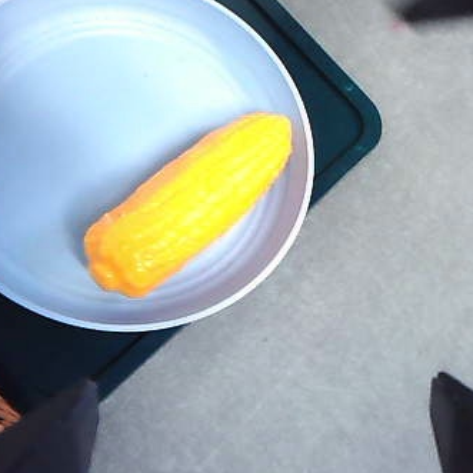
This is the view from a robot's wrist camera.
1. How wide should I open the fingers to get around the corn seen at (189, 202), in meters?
~0.048 meters
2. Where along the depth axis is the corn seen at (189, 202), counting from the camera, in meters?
~0.336 meters
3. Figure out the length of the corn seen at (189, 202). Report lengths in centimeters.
~14.2 centimeters
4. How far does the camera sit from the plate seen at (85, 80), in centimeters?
~37.8 centimeters
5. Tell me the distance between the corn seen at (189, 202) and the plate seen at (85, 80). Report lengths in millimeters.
~106 millimeters
